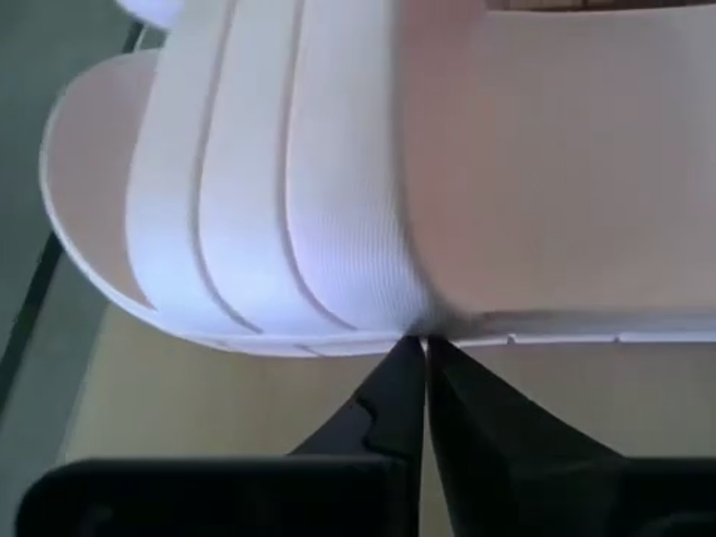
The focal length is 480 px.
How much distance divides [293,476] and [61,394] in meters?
1.602

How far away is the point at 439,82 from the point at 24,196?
1927mm

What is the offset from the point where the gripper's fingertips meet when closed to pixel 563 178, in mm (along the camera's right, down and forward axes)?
(35, -42, 8)

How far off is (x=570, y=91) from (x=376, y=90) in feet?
0.197

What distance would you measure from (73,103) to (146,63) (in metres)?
0.025

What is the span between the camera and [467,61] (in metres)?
0.130

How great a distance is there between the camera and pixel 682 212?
110 mm

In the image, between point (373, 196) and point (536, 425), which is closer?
point (536, 425)

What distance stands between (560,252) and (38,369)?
165.3 centimetres

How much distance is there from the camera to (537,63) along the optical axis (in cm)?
13.0

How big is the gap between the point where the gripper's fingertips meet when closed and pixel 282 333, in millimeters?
33

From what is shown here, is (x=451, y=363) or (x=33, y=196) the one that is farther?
(x=33, y=196)

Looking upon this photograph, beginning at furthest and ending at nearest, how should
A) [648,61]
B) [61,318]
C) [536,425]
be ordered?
[61,318] → [648,61] → [536,425]

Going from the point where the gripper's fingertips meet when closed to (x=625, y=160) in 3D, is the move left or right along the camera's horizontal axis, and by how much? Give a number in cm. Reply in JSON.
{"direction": "right", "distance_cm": 5.1}

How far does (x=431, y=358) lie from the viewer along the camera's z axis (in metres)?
0.092

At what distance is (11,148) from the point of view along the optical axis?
1770 millimetres

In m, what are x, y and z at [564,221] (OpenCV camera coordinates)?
(0.049, -0.011, 0.113)

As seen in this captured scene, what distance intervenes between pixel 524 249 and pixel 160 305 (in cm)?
8.7

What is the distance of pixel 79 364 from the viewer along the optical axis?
138.8 cm

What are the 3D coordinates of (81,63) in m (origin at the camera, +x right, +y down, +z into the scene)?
(-1.038, -0.771, 1.856)

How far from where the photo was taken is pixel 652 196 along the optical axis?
0.112m

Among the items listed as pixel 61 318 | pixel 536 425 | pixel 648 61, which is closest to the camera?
pixel 536 425

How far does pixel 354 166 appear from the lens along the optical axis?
95 mm

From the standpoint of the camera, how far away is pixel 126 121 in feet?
0.495

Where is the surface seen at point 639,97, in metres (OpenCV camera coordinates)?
(0.072, -0.044, 0.120)

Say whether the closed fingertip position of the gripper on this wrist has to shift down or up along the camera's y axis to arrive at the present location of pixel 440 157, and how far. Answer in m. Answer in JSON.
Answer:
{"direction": "up", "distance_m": 0.047}
